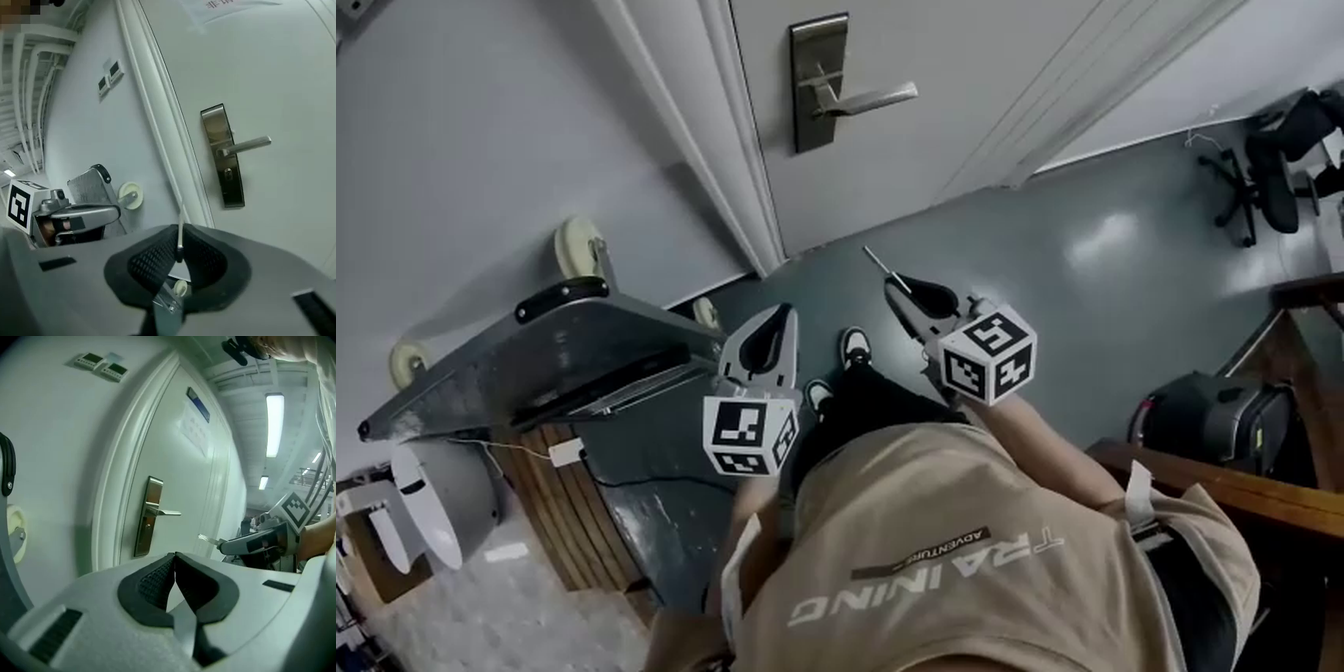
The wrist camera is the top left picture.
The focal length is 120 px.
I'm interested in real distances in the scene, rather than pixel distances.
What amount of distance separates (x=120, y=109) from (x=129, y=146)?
175 mm

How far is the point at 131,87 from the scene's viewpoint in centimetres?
41.7

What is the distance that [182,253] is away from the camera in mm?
90

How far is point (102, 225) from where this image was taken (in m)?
0.165

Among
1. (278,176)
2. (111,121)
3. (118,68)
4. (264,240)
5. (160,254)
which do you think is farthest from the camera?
(111,121)

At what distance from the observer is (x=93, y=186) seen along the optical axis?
1.381 ft

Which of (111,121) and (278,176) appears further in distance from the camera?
(111,121)

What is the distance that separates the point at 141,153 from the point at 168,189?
0.617ft

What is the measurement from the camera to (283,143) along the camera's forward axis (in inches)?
8.92

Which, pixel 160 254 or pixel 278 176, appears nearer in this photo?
pixel 160 254

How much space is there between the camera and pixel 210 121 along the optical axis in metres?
0.308

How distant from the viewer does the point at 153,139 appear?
1.426 ft

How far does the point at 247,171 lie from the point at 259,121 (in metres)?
0.149

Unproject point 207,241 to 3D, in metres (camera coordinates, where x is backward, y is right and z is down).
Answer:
(-0.065, 0.025, 0.048)

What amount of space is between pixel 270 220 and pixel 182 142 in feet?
1.344

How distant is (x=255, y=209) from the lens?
316 mm

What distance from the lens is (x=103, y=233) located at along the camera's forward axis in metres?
0.193

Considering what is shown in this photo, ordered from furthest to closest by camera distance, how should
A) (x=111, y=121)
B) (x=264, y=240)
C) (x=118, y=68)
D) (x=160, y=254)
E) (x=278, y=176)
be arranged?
(x=111, y=121)
(x=118, y=68)
(x=264, y=240)
(x=278, y=176)
(x=160, y=254)

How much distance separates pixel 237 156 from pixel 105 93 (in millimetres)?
665

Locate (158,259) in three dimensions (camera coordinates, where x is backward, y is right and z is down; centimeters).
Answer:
(-6.9, -0.8, 6.2)

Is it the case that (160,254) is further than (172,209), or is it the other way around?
(172,209)

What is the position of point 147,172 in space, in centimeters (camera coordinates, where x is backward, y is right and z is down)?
(-50.6, -8.9, 1.9)

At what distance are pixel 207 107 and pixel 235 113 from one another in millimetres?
83
